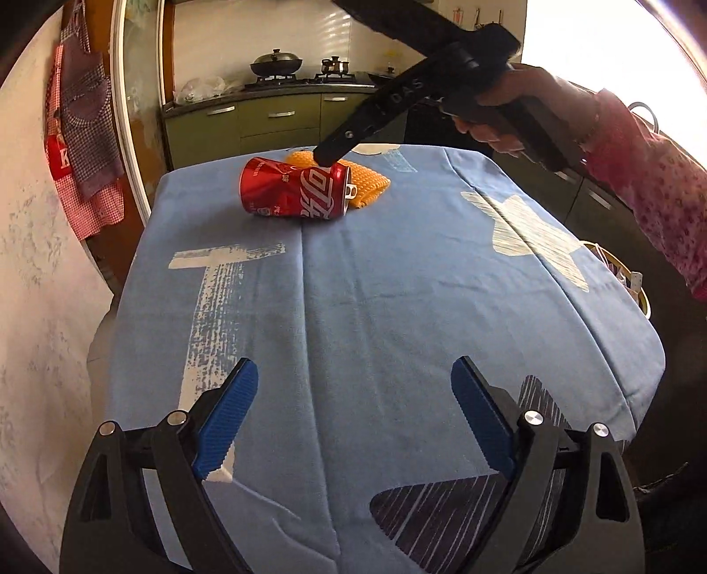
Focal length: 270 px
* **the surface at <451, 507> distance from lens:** 10.2 centimeters
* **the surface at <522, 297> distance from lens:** 21.7 centimeters
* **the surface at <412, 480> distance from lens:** 11.5 centimeters
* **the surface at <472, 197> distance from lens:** 36.0 centimeters
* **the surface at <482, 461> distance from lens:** 12.0 centimeters
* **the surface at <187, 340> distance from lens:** 16.5 centimeters
